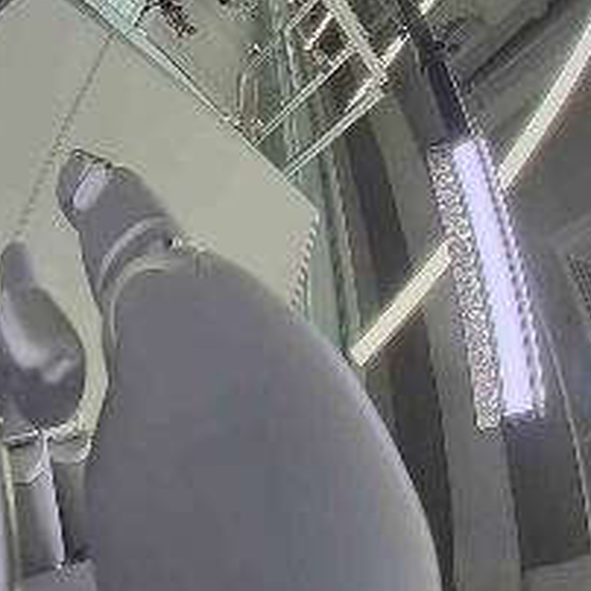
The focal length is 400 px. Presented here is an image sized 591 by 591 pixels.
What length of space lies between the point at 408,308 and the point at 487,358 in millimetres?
1173

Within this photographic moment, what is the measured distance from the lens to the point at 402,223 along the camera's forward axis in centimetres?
301.9

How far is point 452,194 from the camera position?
0.69 meters

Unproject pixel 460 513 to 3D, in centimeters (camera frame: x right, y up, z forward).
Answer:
(111.5, -103.7, 239.6)

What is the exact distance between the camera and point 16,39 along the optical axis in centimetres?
94.8

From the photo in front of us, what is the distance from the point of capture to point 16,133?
969 millimetres

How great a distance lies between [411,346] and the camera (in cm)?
283.6

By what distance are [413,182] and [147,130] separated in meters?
2.27

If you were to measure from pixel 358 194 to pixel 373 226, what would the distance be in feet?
0.87

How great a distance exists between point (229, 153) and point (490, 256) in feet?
3.11

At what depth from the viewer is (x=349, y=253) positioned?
3061 mm

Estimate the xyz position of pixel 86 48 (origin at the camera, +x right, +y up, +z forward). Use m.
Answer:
(-0.636, 0.684, 1.106)

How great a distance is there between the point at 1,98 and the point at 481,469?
2.79 meters

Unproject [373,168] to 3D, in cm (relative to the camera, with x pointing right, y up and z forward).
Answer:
(64.8, 79.7, 323.7)

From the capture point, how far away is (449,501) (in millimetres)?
2442

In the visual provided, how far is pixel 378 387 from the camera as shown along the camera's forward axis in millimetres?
2823

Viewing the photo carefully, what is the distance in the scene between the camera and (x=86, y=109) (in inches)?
44.23

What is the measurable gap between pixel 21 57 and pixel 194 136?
616 millimetres
